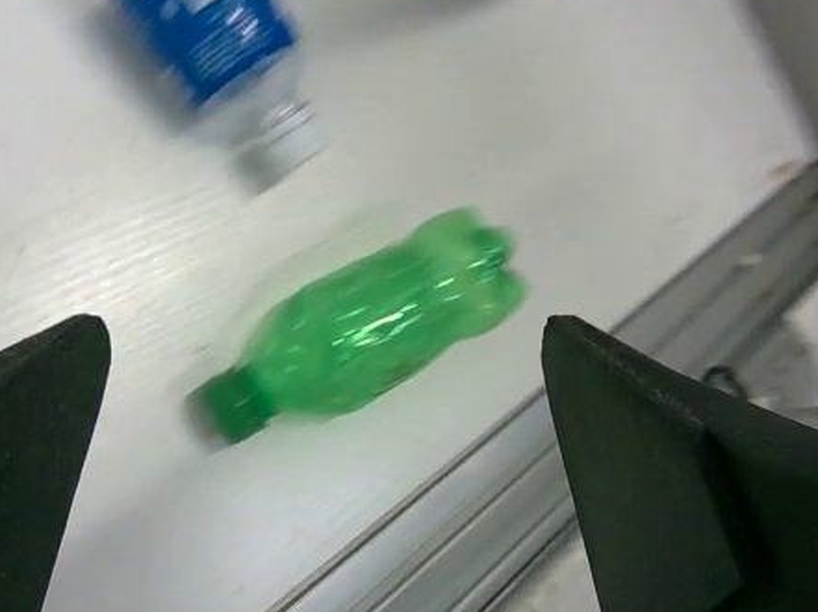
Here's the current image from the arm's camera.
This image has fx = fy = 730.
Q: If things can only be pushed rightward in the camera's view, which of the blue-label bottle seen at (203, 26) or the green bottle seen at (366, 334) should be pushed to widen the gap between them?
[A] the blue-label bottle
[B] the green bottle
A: B
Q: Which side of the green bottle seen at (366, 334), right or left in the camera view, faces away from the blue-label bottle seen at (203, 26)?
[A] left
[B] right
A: B
